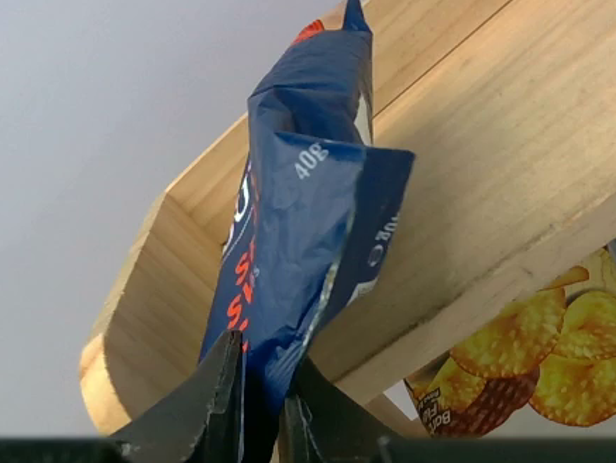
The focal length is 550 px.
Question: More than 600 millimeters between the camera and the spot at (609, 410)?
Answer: no

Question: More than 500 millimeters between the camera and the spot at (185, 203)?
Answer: no

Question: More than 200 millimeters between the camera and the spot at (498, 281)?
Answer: no

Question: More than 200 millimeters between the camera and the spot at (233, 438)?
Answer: no

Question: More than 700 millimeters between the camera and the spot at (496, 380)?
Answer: no

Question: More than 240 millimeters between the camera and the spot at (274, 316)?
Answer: no

